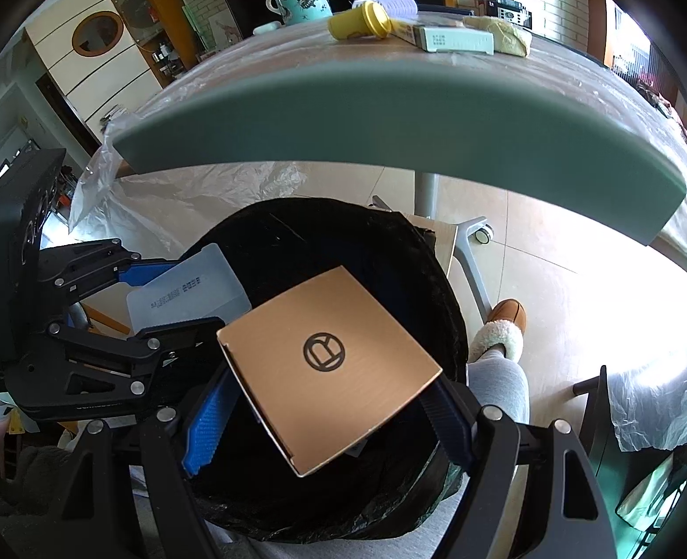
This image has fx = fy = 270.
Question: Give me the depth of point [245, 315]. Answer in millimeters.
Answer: Around 91 mm.

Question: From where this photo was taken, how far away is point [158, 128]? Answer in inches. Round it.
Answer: About 4 in from the camera.

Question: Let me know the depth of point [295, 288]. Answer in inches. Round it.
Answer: 4 in, roughly.

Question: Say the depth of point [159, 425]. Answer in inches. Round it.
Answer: It's about 2 in away.

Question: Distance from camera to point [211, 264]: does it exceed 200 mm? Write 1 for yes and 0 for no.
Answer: 0

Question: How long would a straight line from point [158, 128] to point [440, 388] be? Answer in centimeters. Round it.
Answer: Around 17 cm.

